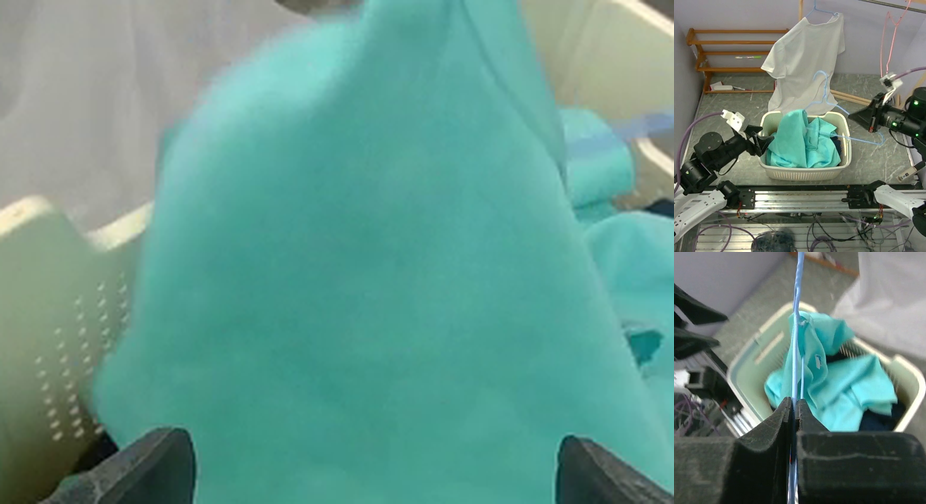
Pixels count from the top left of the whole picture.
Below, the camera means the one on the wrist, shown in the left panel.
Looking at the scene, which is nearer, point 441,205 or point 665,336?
point 441,205

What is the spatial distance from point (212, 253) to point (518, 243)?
0.091 m

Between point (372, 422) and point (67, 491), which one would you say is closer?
point (67, 491)

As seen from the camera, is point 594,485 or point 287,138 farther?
point 287,138

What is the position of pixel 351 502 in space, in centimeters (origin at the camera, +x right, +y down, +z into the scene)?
(0.5, 8.6, 31.4)

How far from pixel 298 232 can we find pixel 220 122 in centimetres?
3.8

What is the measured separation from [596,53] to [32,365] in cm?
29.9

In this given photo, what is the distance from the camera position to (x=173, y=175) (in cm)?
28.8

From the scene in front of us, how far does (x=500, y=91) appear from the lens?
252mm

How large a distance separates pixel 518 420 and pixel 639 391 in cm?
3.9

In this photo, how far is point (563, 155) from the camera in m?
0.270

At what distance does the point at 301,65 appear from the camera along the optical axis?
0.855 feet

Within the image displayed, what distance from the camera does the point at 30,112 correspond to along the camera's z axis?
0.591 m

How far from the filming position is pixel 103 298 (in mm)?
370

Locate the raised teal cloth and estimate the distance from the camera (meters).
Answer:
(384, 303), 0.285 meters

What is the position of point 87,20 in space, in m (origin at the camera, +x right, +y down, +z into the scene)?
(-0.160, -0.148, 0.621)

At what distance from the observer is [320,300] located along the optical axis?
287 millimetres

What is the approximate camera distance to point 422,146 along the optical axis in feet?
0.854
